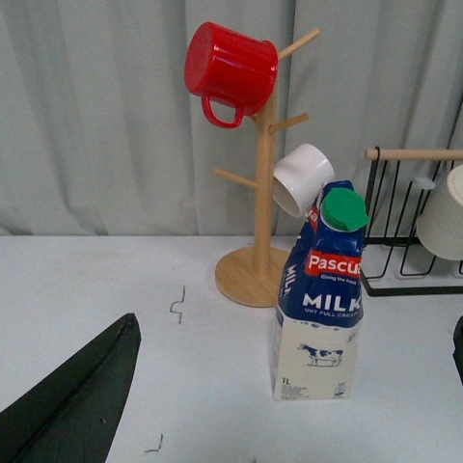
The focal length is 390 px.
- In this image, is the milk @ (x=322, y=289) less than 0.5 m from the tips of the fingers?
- yes
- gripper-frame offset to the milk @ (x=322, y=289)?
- right: 0.041 m; down: 0.106 m; forward: 0.149 m
